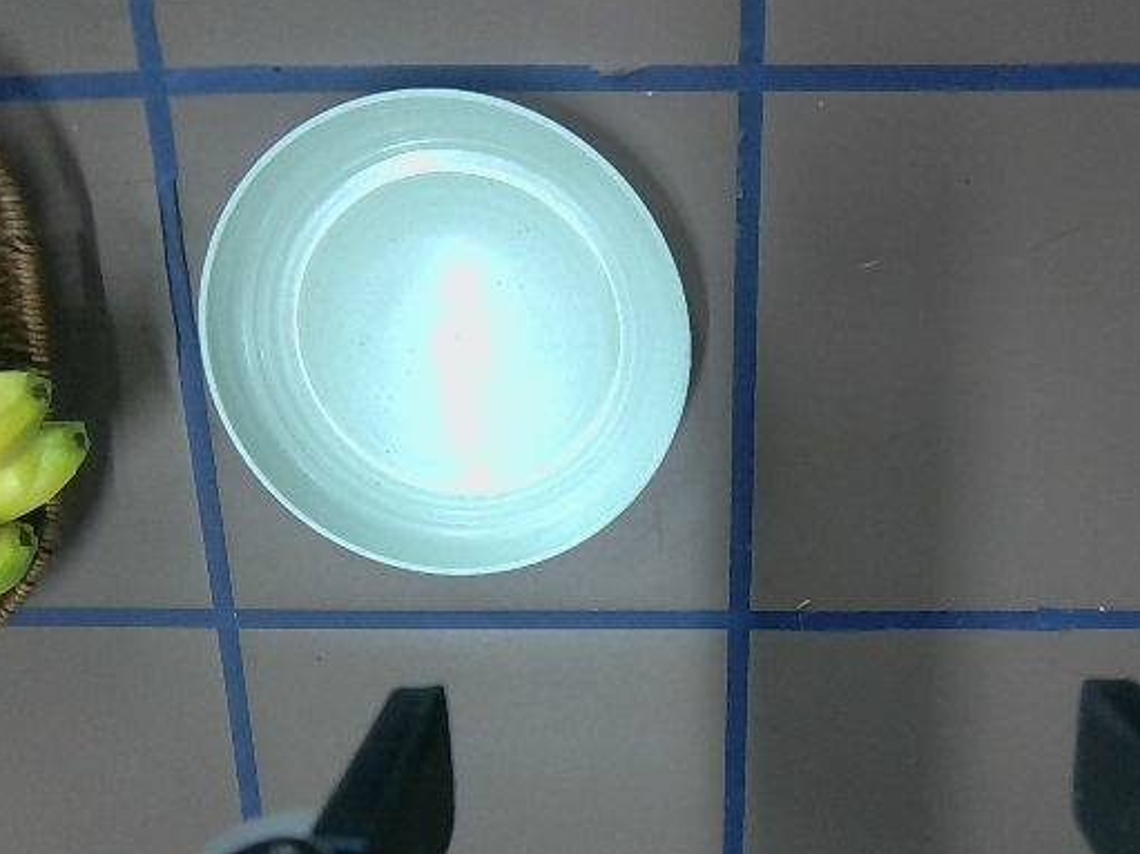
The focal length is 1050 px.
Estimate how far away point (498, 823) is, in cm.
52.1
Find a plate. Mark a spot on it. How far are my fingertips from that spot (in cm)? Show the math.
Where the fingertips would meet: at (762, 702), depth ≈ 15.9 cm
Plate: at (442, 317), depth ≈ 43.7 cm
Ahead = object depth - fingertip depth = 43.7 - 15.9 = 27.8 cm
Right of the fingertips ≈ -11.4 cm
Down from the fingertips ≈ -9.4 cm
Distance = √(ahead² + right² + down²) = √(27.8² + (-11.4)² + (-9.4)²) = 31.5 cm
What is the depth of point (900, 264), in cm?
43.4
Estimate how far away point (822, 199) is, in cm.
42.6
